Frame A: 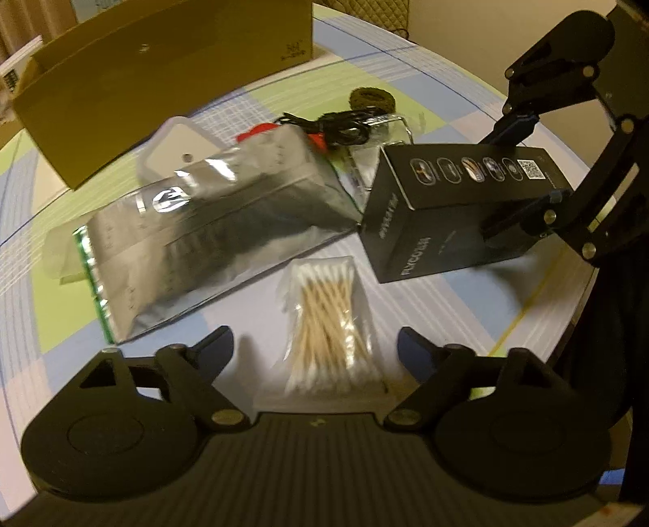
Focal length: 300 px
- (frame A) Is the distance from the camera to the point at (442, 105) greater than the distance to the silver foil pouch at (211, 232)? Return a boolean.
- True
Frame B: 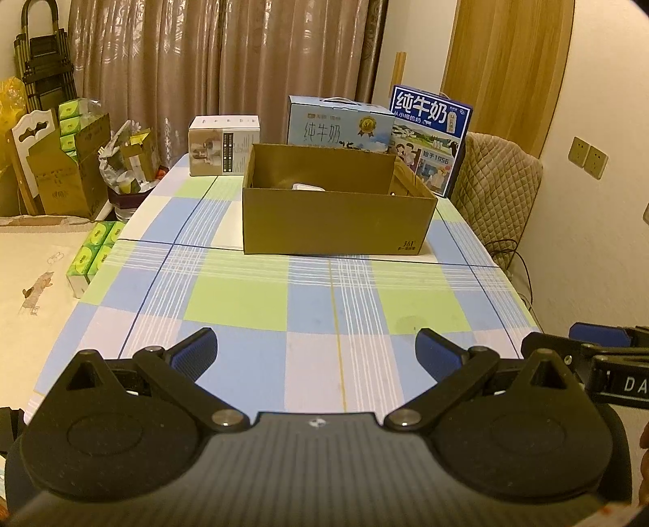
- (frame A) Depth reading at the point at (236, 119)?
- The camera sees the point at (236, 119) at a depth of 276 mm.
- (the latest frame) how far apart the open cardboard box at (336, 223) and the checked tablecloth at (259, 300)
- The checked tablecloth at (259, 300) lies at a distance from the open cardboard box at (336, 223) of about 179 mm.
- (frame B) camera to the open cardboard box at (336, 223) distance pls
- Along the camera's viewing axis, the open cardboard box at (336, 223) is 500 mm out.
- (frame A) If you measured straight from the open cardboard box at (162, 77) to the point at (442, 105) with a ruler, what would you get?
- A straight line from the open cardboard box at (162, 77) to the point at (442, 105) would be 301 mm long.
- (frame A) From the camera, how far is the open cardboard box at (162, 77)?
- The open cardboard box at (162, 77) appears at a camera distance of 226 mm.
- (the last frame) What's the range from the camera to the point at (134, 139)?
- The point at (134, 139) appears at a camera distance of 1026 mm.
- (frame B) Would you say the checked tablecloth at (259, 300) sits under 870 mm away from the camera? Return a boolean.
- True
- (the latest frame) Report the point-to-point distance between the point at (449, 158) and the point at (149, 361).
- The Euclidean distance from the point at (449, 158) to the point at (149, 361) measures 842 mm.
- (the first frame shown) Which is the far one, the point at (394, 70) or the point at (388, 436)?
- As for the point at (394, 70) and the point at (388, 436), the farther away is the point at (394, 70).
